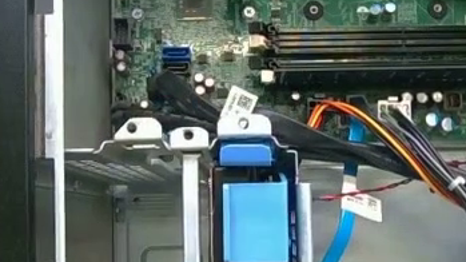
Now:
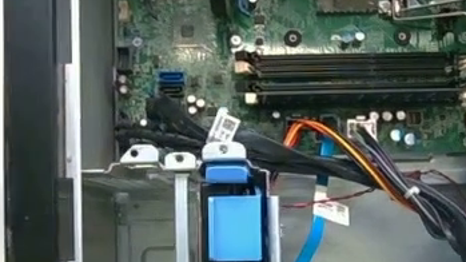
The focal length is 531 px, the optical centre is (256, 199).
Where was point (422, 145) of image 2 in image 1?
[460, 131]
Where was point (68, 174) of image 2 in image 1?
[48, 153]
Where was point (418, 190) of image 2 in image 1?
[464, 181]
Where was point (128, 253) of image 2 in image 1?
[127, 253]
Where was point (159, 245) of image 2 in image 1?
[162, 244]
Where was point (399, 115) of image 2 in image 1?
[436, 97]
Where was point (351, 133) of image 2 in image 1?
[383, 115]
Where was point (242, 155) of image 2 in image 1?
[266, 131]
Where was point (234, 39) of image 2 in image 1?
[247, 11]
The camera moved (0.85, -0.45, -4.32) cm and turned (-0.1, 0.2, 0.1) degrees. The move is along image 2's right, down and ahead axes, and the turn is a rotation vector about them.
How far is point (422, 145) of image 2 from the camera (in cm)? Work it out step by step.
In image 1: (460, 131)
Lens distortion: small
Corrected for the turn = (460, 131) rotated by (0.1, -0.2, -0.1) degrees = (458, 130)
Shift in x = 458 − 422 = 36 px
Pixels from centre = 458 − 256 = 202 px
Depth = (focal length × move right − pixels from centre × move ahead) ÷ shift = (531 × 0.85 − 202 × (-4.32)) ÷ 36 = (451.35 − (-872.64)) ÷ 36 = 1323.99 ÷ 36 = 36.8 cm
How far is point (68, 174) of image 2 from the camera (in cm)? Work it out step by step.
In image 1: (48, 153)
Lens distortion: small
Corrected for the turn = (48, 153) rotated by (0.1, -0.2, -0.1) degrees = (46, 152)
Shift in x = 46 − 68 = -22 px
Pixels from centre = 46 − 256 = -210 px
Depth = (focal length × move right − pixels from centre × move ahead) ÷ shift = (531 × 0.85 − (-210) × (-4.32)) ÷ (-22) = (451.35 − 907.2) ÷ (-22) = -455.85 ÷ (-22) = 20.7 cm
